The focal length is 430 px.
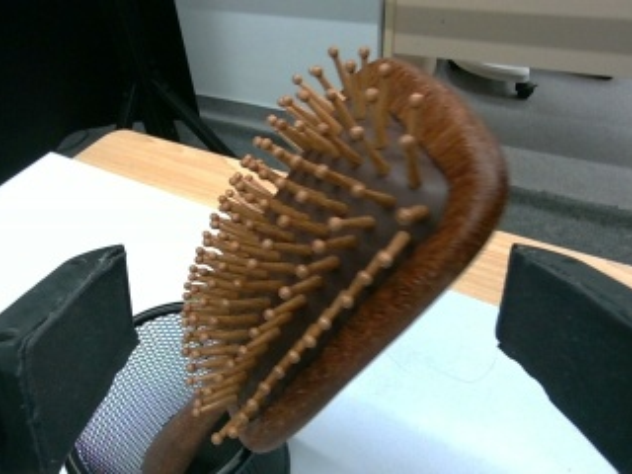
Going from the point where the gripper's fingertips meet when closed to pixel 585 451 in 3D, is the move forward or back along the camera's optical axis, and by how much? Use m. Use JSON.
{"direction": "forward", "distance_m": 0.130}

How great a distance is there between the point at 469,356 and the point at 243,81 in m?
1.47

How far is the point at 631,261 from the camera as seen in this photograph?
113.6 centimetres

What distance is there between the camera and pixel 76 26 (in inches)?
48.26

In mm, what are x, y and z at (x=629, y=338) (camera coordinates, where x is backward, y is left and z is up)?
(-70, -48, -16)

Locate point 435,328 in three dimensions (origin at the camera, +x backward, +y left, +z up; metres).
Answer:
(-0.298, -0.080, -0.062)

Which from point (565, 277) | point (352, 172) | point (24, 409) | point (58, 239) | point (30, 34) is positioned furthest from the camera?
point (30, 34)

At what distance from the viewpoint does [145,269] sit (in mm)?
350

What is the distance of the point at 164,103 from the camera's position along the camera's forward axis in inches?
55.83

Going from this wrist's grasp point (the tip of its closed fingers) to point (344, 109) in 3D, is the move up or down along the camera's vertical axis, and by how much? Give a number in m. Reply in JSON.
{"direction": "up", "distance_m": 0.041}

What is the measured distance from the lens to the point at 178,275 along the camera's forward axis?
13.52 inches

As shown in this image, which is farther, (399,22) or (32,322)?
(399,22)

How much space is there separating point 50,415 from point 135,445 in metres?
0.16

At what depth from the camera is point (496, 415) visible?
25.6 cm

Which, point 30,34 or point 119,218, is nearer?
point 119,218

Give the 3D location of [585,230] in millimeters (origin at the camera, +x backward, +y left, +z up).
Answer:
(-1213, -719, 19)

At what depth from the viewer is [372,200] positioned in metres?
0.10

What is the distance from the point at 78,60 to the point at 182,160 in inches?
42.85

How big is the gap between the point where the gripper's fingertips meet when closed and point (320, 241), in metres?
0.01

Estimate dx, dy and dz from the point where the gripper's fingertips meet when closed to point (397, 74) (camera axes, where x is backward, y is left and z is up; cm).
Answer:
(-0.2, -2.3, 5.1)

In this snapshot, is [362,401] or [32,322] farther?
[362,401]

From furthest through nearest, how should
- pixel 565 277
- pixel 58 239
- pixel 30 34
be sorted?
pixel 30 34 → pixel 58 239 → pixel 565 277

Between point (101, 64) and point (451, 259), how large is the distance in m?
1.56

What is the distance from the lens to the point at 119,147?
0.52 meters

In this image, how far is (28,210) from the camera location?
41.4 centimetres

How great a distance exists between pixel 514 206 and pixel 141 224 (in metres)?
1.17

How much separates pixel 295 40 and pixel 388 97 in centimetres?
138.1
